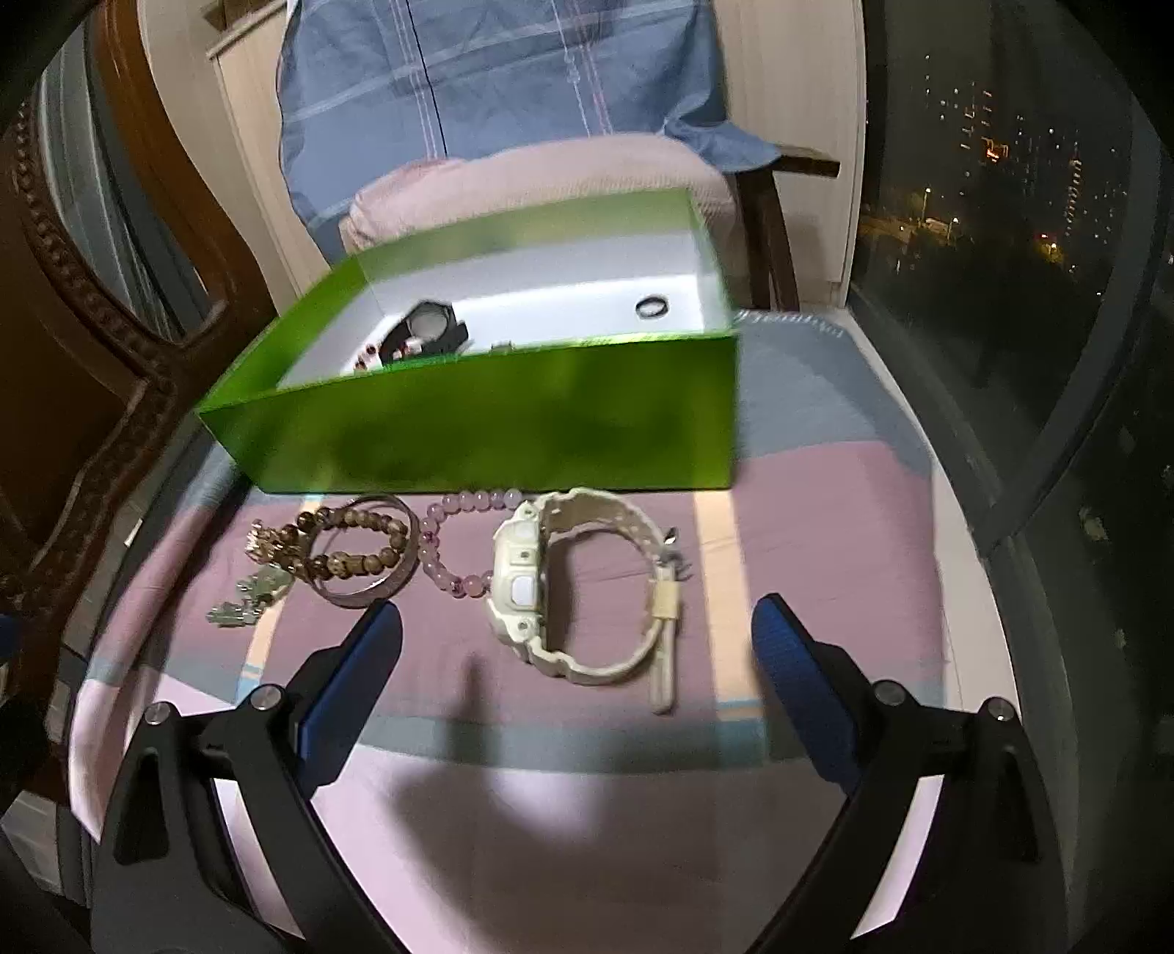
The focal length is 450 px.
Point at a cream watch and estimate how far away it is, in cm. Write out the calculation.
Pixel: (515, 601)
Edge pixels: (489, 592), (680, 604)
Apparent span = √((680 − 489)² + (604 − 592)²) = 191 px
Real span ≈ 5.8 cm
Distance = focal length × real span / apparent span = 450 × 5.8 / 191 = 13.7 cm
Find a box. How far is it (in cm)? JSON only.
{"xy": [629, 409], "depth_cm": 15.2}
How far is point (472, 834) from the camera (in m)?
0.108
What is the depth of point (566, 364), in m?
0.141
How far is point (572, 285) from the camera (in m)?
0.320
